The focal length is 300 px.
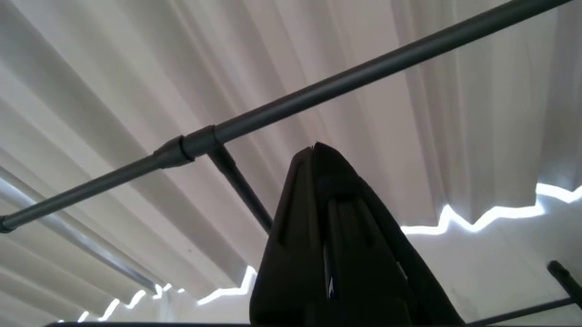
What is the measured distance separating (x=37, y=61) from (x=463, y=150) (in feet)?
4.216

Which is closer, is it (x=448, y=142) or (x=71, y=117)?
(x=71, y=117)

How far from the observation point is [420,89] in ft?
2.900

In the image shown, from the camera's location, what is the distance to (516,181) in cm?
116.0

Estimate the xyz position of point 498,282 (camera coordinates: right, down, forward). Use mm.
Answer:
(786, 438, 1095)

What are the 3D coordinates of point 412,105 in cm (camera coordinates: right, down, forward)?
(38.5, -18.6, 91.6)

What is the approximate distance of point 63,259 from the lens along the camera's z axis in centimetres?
127.9

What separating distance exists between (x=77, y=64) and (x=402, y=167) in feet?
3.419

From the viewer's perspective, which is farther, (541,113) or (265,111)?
(541,113)

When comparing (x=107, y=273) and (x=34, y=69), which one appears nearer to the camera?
(x=34, y=69)

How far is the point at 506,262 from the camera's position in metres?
1.129

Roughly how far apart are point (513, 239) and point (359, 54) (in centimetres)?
100.0

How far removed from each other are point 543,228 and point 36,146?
1791mm

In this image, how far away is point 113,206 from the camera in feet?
3.430

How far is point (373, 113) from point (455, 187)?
0.541 m

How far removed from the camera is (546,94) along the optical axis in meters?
0.916

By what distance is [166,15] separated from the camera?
67.1cm

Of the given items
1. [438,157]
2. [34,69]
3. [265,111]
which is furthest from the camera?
[438,157]

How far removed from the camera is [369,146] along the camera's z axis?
1020 millimetres

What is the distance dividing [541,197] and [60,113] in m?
1.750

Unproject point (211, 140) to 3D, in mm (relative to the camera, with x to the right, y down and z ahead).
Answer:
(-79, -26, 306)

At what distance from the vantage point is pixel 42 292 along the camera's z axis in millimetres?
1403

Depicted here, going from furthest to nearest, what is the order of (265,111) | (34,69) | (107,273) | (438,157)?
(107,273) > (438,157) > (34,69) > (265,111)
